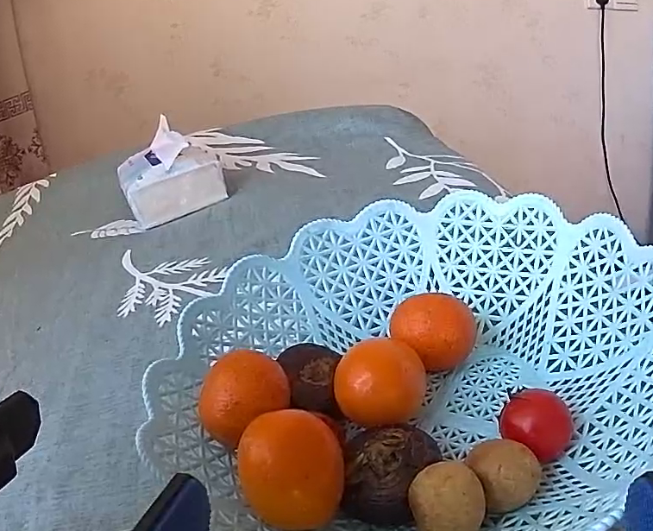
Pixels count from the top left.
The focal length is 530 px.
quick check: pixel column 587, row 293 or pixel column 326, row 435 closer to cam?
pixel column 326, row 435
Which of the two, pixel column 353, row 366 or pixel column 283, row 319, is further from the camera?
pixel column 283, row 319
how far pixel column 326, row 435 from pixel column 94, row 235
417 millimetres
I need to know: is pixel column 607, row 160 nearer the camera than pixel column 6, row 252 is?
no
